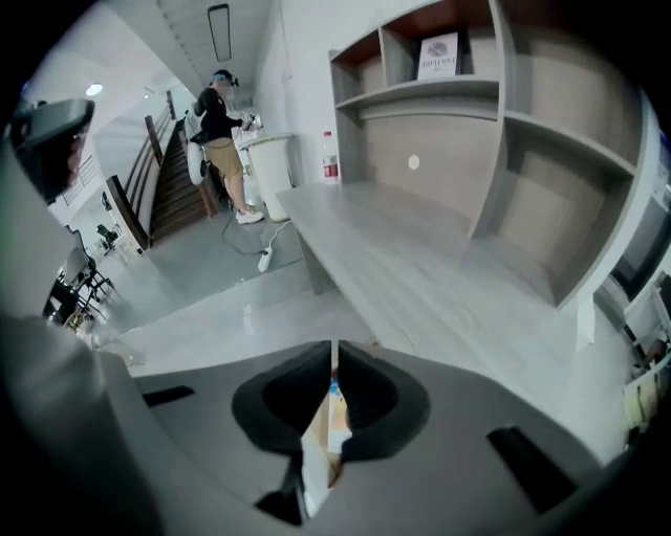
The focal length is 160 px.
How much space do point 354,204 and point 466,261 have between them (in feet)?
1.112

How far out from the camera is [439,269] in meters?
0.239

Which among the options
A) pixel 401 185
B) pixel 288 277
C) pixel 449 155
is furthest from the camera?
pixel 288 277

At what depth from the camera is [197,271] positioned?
101.0 centimetres

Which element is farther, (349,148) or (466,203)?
(349,148)

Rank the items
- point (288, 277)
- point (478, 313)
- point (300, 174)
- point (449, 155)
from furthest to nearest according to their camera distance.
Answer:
point (300, 174), point (288, 277), point (449, 155), point (478, 313)

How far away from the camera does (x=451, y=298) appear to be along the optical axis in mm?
197

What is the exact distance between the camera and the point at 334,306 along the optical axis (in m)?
0.963

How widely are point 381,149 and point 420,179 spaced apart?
22.5cm

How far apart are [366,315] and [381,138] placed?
671 millimetres

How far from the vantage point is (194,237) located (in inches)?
59.05

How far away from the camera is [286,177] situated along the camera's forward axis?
1197mm

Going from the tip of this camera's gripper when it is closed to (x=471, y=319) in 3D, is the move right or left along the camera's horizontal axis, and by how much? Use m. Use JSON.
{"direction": "right", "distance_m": 0.188}

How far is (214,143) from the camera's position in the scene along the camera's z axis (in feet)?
3.288

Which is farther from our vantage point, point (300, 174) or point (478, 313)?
point (300, 174)

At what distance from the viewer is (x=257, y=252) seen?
42.32 inches

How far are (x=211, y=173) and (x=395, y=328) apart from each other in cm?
356.1

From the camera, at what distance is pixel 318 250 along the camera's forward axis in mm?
311

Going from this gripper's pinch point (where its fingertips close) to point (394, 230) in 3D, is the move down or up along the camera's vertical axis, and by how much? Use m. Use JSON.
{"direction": "up", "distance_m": 0.133}

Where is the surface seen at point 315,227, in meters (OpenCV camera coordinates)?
(-0.052, -0.097, 0.383)

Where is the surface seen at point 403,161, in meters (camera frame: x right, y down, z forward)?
(0.244, -0.383, 0.489)

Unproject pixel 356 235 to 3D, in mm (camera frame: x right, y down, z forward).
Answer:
(45, -69, 338)

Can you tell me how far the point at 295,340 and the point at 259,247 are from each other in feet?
2.387

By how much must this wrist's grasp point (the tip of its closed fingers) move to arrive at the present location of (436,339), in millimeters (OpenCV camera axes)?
(127, 35, 54)

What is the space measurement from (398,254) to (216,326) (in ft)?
3.936

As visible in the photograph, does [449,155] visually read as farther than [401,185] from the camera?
No

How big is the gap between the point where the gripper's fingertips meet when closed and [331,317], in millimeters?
845
